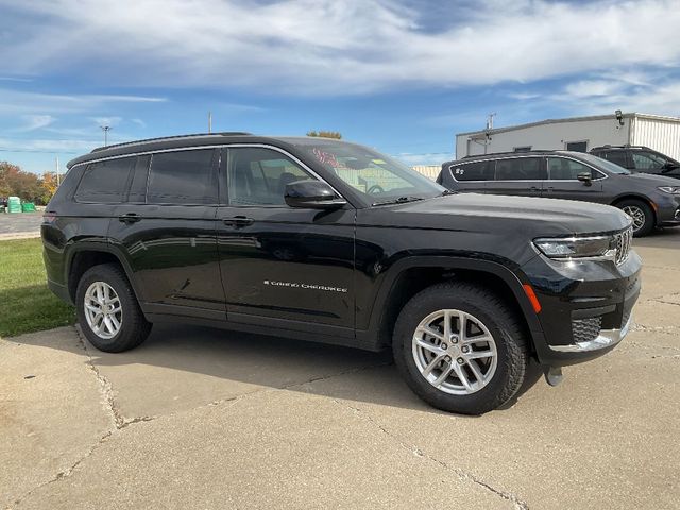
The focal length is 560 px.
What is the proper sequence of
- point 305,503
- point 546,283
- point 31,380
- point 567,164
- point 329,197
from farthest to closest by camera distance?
point 567,164, point 31,380, point 329,197, point 546,283, point 305,503

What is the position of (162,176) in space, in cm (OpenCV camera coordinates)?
(-152, -67, 480)

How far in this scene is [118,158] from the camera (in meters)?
5.17

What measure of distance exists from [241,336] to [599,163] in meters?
9.08

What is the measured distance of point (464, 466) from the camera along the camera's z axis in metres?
2.93

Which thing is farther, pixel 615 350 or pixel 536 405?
pixel 615 350

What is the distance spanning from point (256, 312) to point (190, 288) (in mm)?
688

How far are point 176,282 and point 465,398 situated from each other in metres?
2.50

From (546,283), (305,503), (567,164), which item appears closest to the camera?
(305,503)

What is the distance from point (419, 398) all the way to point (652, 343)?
7.68ft

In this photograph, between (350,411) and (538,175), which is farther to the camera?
(538,175)

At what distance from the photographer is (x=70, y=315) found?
6.52 m

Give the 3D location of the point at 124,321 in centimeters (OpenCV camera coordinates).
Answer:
(-190, 59, 495)

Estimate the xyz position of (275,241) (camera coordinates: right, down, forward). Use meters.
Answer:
(-0.46, -0.09, 4.02)

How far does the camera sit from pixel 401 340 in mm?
3656

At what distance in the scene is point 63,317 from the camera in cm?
643

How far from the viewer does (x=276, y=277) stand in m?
4.07

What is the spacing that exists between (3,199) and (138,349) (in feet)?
245

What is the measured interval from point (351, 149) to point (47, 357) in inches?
129

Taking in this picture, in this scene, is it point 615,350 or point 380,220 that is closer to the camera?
point 380,220

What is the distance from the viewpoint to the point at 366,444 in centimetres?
320

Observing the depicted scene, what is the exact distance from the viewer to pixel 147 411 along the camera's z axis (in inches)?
149

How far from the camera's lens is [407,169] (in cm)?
491
